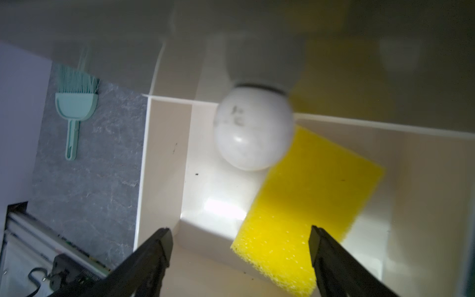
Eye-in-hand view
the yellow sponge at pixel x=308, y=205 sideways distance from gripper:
2 in to the right
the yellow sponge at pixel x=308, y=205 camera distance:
5 in
